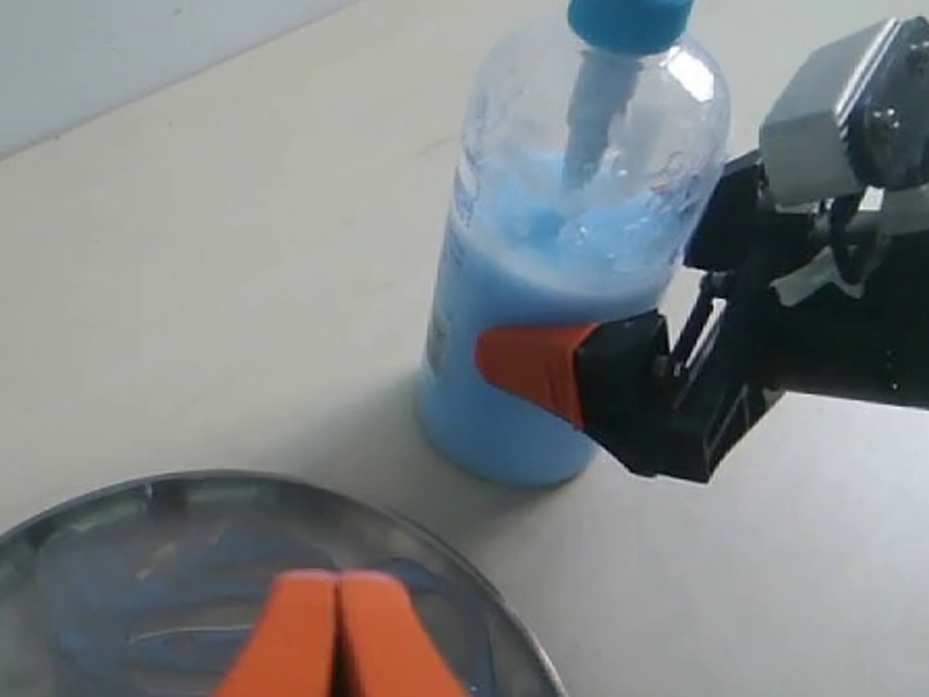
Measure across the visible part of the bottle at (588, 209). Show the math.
Actual span ≈ 7.7 cm
Opposite edges: (454, 179), (689, 233)
Span in the image = √((689 - 454)² + (233 - 179)²) = 241 px
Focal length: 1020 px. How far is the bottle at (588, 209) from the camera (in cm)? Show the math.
Distance = focal length · actual span / span in the image = 1020 · 7.7 / 241 = 32.6 cm
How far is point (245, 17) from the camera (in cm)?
61.3
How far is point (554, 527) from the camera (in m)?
0.426
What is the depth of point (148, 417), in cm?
45.7
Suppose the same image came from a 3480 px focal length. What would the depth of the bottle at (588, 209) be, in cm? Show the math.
Distance = focal length · actual span / span in the image = 3480 · 7.7 / 241 = 111.2 cm
